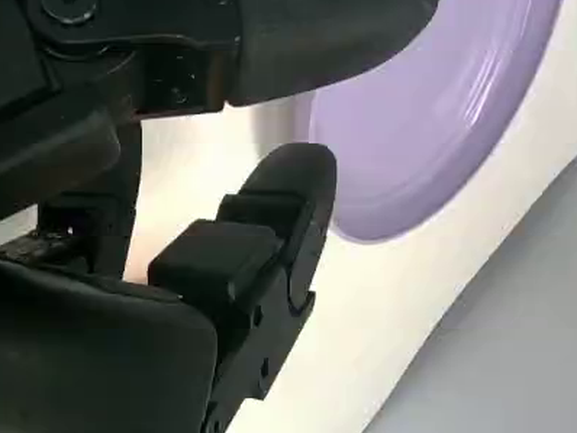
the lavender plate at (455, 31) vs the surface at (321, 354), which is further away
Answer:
The surface at (321, 354).
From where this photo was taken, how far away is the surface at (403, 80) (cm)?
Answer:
~32.0cm.
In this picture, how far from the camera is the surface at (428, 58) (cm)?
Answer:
~32.9cm.
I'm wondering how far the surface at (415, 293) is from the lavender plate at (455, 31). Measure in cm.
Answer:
~24.3cm.
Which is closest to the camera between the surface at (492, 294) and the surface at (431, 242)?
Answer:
The surface at (431, 242).
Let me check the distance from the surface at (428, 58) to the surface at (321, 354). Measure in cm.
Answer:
~22.1cm.
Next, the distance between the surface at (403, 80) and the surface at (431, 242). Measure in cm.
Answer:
~18.9cm.
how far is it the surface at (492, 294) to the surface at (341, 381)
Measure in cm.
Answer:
~22.0cm.
